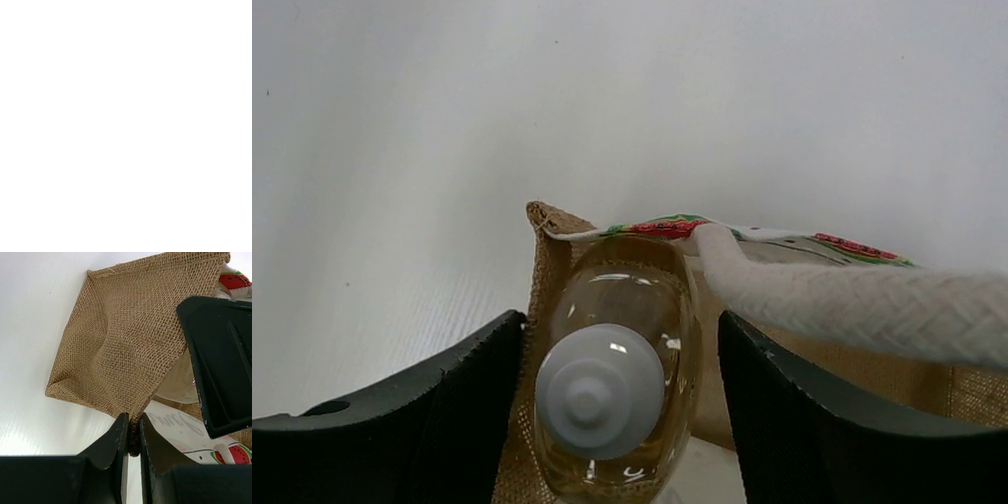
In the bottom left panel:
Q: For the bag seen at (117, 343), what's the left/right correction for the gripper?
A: 0.5 inches to the left, roughly.
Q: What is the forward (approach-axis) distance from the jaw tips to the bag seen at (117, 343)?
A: Looks like 1.8 inches.
